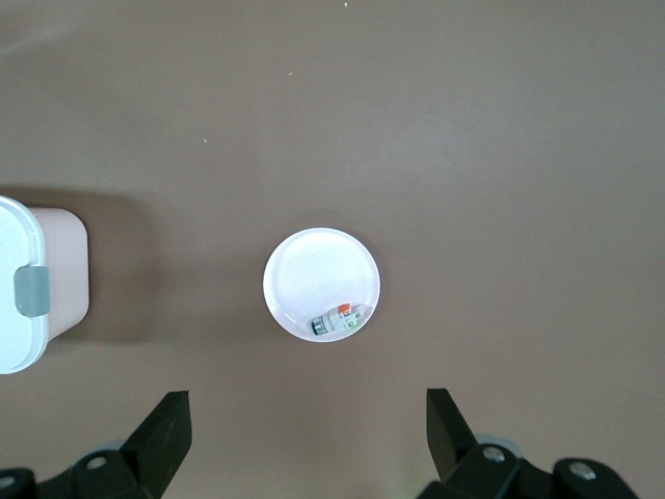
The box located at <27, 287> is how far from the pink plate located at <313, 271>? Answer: About 15.1 in, straight-line.
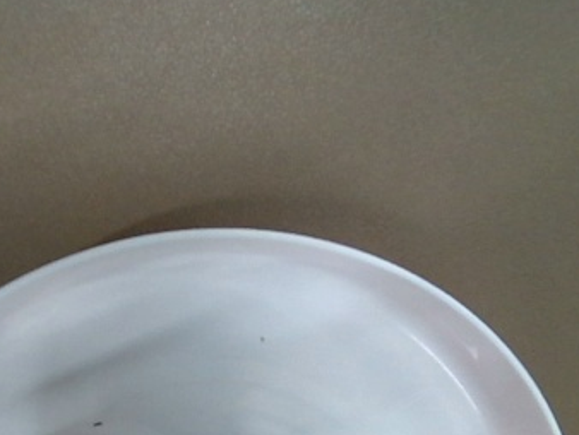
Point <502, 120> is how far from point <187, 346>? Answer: About 3.7 in, straight-line.
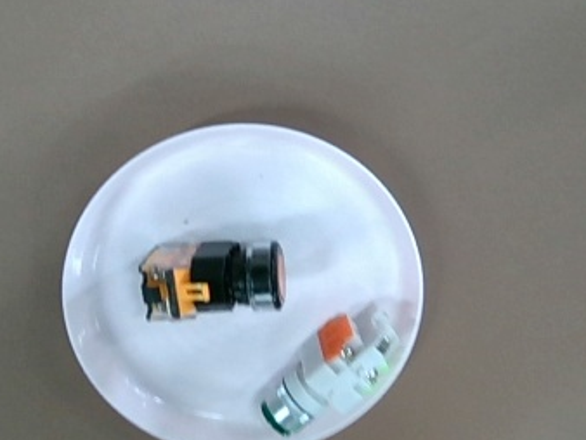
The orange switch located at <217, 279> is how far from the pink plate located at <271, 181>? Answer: About 2.4 in, straight-line.
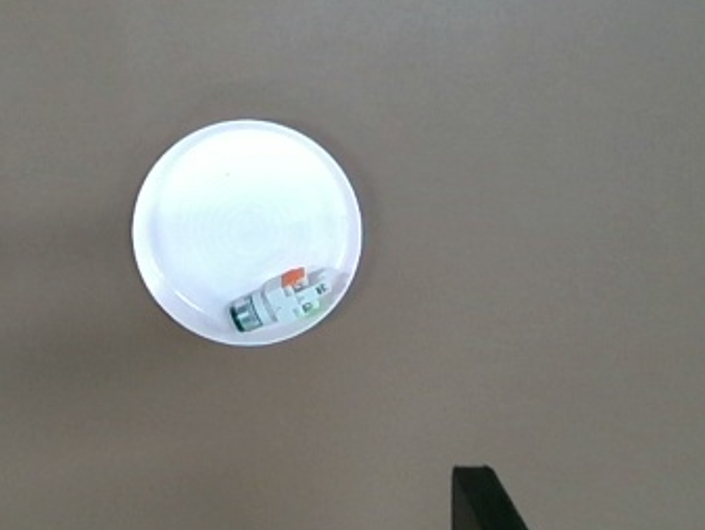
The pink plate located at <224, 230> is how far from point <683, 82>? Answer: About 15.2 in, straight-line.
